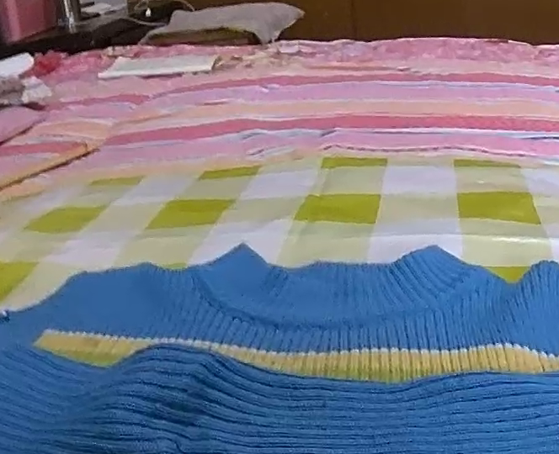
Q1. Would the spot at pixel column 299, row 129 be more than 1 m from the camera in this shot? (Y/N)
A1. N

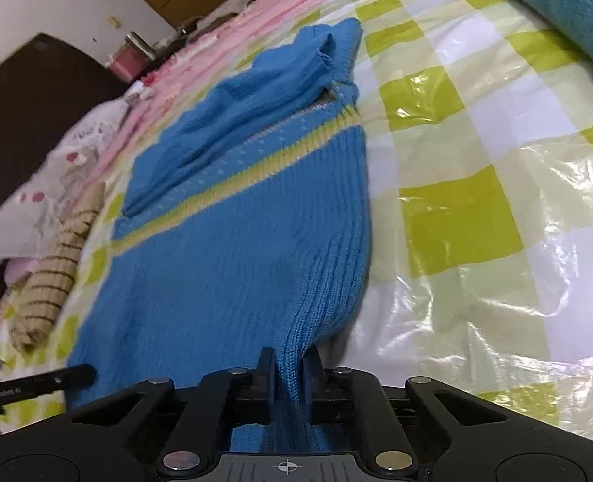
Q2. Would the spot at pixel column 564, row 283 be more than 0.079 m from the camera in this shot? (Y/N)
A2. Y

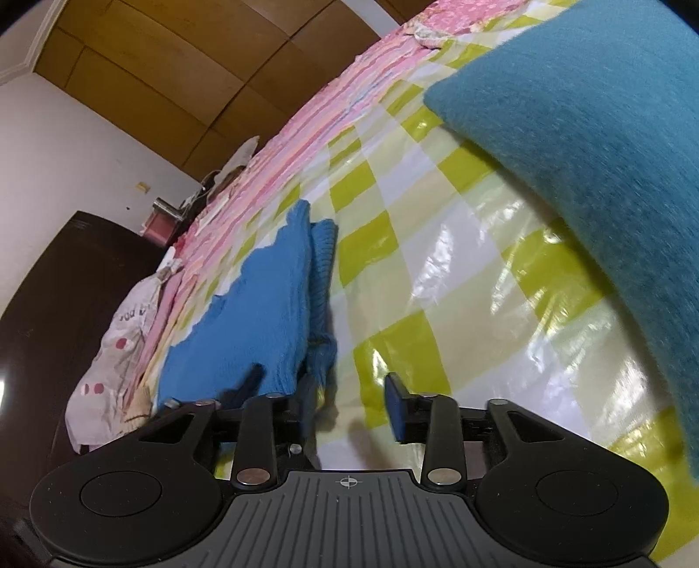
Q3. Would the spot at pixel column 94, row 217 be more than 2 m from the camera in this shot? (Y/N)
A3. N

